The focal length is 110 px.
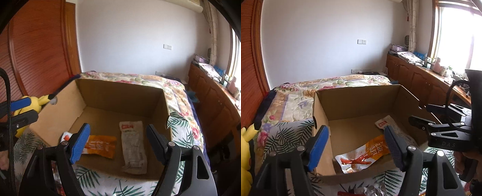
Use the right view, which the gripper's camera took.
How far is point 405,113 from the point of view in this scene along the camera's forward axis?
36.2 centimetres

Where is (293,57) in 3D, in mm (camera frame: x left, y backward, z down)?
(1221, -1500, -735)

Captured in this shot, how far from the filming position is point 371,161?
23.8cm

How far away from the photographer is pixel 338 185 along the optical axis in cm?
18.2

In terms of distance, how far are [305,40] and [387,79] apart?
58.88 inches

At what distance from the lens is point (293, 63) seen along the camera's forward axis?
1.553 m

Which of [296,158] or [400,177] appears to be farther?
[400,177]

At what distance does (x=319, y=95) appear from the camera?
300 mm

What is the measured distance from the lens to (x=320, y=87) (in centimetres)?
104.9

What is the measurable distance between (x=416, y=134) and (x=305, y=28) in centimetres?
198.5

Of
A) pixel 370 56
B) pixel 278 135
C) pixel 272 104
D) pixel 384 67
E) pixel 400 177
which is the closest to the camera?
pixel 400 177

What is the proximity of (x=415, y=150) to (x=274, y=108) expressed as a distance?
921 mm

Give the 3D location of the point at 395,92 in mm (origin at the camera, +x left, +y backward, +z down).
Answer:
(-130, -388, -22)

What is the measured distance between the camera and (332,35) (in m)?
1.555

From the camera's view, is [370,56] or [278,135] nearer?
[278,135]

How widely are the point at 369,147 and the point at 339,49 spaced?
1.838m

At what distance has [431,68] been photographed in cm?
141.5

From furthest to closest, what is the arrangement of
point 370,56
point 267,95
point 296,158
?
point 370,56
point 267,95
point 296,158

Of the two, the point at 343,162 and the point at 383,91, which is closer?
the point at 343,162

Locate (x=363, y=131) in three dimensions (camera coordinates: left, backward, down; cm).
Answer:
(-0.6, -33.8, 11.2)

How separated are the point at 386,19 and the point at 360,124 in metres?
2.156

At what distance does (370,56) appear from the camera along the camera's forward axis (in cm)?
202.1

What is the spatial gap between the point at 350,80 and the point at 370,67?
1080 mm
